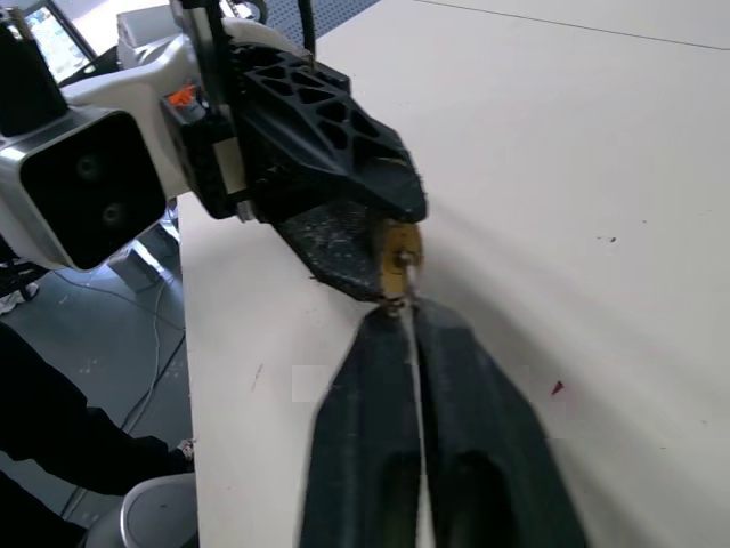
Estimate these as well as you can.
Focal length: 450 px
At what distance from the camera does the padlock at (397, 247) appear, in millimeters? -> 106 millimeters
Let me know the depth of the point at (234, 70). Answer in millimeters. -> 129 millimeters
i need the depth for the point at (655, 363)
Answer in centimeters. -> 16.0 centimeters
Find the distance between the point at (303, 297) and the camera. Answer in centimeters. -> 26.4 centimeters
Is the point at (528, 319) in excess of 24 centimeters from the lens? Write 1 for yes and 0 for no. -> 0
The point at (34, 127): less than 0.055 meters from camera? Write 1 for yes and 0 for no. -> 0
